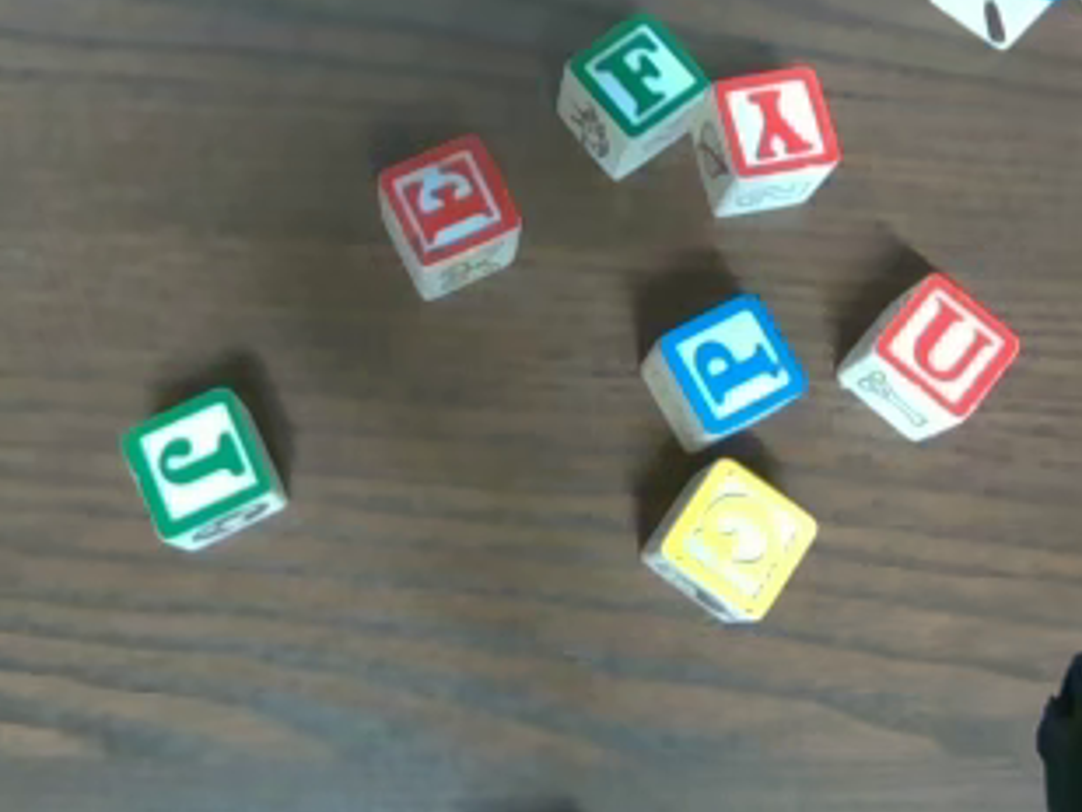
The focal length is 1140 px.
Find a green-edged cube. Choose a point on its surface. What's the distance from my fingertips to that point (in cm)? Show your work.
Where the fingertips would meet: pixel (477, 719), depth ≈ 9.5 cm
Green-edged cube: pixel (194, 453), depth ≈ 28.4 cm
Ahead = object depth - fingertip depth = 28.4 - 9.5 = 18.9 cm
Right of the fingertips ≈ -7.3 cm
Down from the fingertips ≈ 0.0 cm
Total distance = √(ahead² + right² + down²) = √(18.9² + (-7.3)² + 0.0²) = 20.3 cm
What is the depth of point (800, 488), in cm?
31.8
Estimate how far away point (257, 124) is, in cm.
34.1
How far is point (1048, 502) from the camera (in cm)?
32.0
